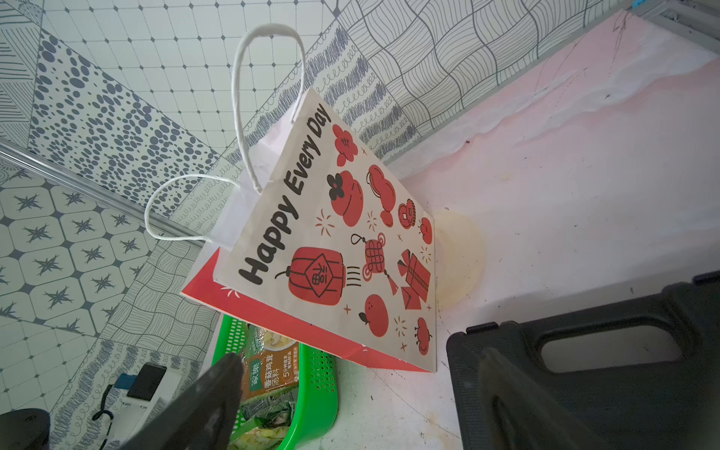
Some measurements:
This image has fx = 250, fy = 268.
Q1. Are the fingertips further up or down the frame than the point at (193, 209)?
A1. down

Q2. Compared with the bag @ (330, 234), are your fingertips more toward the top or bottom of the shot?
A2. bottom

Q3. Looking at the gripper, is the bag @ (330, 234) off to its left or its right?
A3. left

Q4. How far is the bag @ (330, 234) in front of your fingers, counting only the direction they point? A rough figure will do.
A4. 14 centimetres

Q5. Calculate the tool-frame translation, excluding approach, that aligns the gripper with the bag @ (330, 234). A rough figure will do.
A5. 3 centimetres left, then 3 centimetres down

